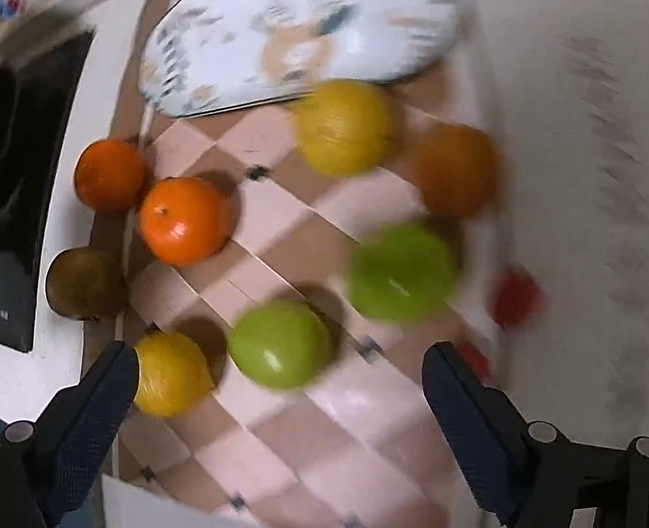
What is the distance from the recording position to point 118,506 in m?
1.129

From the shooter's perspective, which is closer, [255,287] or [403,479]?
[403,479]

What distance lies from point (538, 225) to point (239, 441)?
24.3 centimetres

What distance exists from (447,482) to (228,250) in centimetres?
21.8

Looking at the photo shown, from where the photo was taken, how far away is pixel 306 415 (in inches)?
10.12

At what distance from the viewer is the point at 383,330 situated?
0.253 metres

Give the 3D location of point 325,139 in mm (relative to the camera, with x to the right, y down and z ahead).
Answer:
(1, -69, 224)

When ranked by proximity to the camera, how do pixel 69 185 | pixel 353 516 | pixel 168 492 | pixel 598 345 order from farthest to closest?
pixel 69 185
pixel 168 492
pixel 353 516
pixel 598 345

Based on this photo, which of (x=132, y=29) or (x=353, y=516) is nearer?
(x=353, y=516)

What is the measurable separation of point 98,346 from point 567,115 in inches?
16.09

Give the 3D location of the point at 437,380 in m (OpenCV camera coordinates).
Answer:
(0.029, 0.030, 0.101)

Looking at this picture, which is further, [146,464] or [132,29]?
[132,29]

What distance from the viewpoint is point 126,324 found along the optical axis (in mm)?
310

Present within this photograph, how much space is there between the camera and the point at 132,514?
3.639ft

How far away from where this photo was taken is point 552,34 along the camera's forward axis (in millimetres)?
245

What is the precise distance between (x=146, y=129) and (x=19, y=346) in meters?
0.267

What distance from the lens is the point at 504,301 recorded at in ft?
0.734

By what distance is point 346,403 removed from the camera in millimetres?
251

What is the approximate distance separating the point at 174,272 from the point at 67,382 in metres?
0.164

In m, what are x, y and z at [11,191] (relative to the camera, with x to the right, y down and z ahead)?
(-0.366, -0.081, 0.379)

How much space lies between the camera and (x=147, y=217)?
26.1cm

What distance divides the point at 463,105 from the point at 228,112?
0.599ft

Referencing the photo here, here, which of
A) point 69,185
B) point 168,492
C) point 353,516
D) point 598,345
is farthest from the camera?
point 69,185
